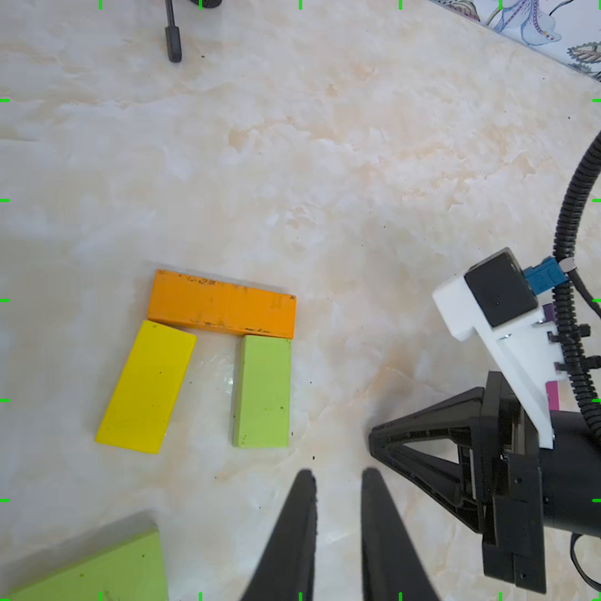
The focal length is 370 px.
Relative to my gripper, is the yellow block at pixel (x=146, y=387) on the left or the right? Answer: Left.
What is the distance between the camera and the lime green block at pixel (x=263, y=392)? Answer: Roughly 22.0 cm.
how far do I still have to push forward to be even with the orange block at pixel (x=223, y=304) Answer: Roughly 13.4 cm.
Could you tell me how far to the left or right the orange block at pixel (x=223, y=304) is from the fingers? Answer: Left by 7.1 cm.
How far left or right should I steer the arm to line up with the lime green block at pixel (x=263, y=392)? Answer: Left by 4.6 cm.
